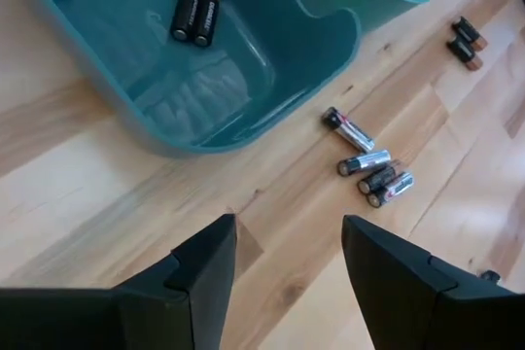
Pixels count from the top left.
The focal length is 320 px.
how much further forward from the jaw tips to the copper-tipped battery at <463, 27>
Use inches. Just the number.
12.1
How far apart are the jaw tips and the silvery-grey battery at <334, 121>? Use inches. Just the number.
6.5
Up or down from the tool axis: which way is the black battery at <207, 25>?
up
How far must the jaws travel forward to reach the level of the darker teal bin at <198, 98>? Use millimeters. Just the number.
121
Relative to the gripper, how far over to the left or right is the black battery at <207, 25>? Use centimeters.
4.7 to the left
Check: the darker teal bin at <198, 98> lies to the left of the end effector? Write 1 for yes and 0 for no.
1
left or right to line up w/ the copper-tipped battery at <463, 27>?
right
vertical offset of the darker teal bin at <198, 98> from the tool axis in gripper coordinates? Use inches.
1.3 up
